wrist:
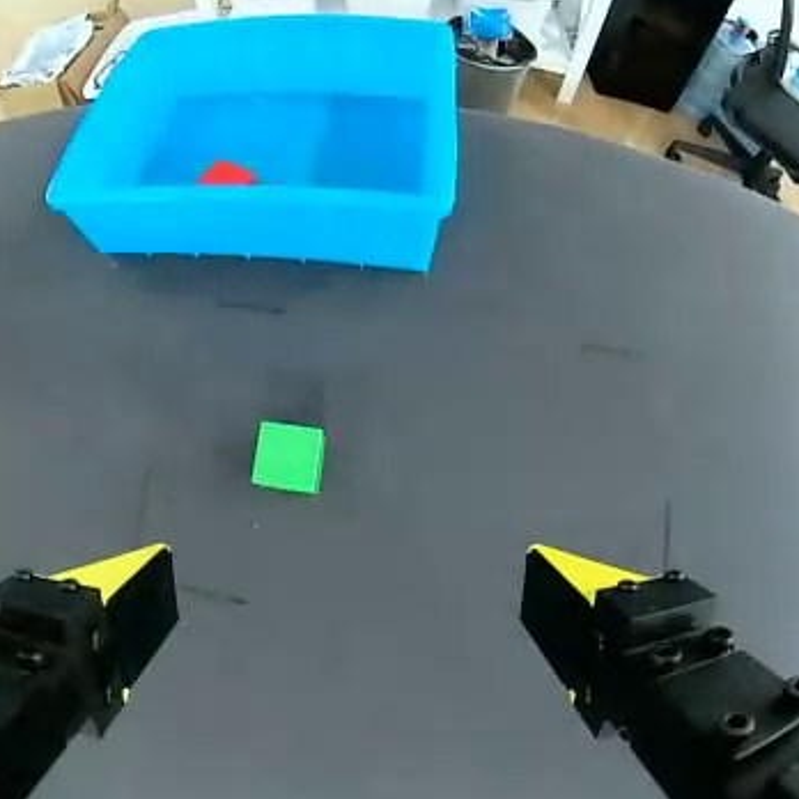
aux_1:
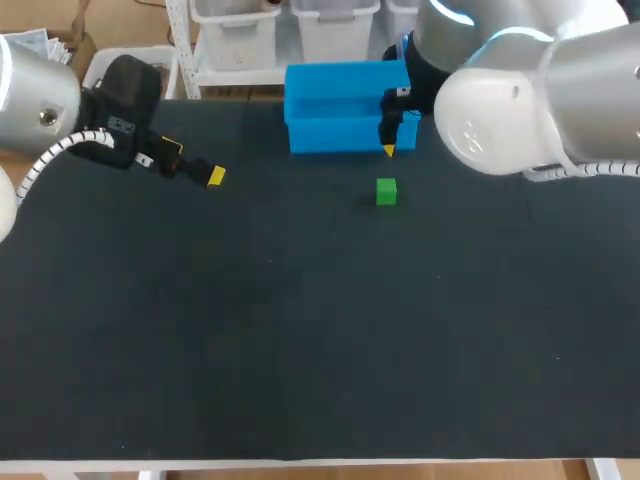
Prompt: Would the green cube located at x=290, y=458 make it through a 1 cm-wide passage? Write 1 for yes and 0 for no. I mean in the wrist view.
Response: 0

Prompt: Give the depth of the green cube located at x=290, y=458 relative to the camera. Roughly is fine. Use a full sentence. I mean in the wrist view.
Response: From where the picture was taken, the green cube located at x=290, y=458 is about 22 cm away.

